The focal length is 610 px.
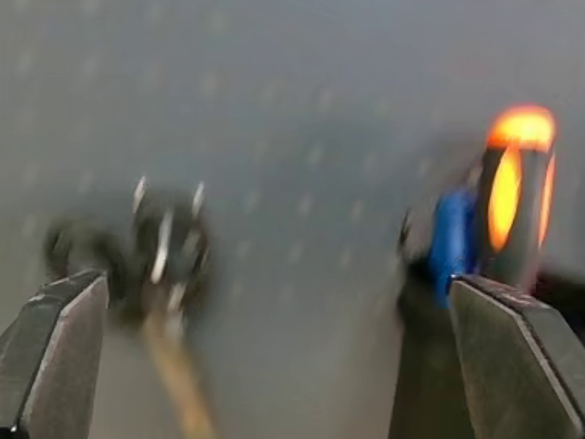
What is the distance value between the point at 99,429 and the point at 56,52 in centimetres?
20.1

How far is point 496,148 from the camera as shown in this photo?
8.90 inches

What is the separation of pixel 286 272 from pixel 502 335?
18.8 cm

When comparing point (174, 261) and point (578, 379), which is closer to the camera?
point (578, 379)

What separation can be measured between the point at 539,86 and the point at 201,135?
142 mm

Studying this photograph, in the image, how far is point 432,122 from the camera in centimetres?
26.4

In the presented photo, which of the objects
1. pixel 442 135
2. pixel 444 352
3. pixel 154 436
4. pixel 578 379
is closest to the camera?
pixel 578 379

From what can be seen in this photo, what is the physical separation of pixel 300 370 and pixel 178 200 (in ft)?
0.38

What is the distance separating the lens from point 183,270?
0.807ft

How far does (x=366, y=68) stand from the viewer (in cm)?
25.0

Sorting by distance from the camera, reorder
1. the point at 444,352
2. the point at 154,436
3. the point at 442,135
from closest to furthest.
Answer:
the point at 444,352, the point at 442,135, the point at 154,436

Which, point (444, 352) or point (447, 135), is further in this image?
point (447, 135)

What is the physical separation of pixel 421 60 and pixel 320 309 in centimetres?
12.4

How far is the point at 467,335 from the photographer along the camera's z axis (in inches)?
4.69

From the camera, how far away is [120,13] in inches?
8.98

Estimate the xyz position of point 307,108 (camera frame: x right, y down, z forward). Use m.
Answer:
(0.006, -0.046, 0.254)

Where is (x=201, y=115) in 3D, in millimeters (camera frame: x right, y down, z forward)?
(-38, -43, 250)

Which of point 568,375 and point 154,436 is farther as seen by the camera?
point 154,436

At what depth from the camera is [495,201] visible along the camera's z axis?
22.4cm

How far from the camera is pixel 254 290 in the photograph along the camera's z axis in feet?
0.95

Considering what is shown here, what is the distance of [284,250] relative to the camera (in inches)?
11.13

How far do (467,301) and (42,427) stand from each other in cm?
8.1

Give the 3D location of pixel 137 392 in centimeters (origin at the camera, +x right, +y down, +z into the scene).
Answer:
(-8.3, 9.2, 31.1)
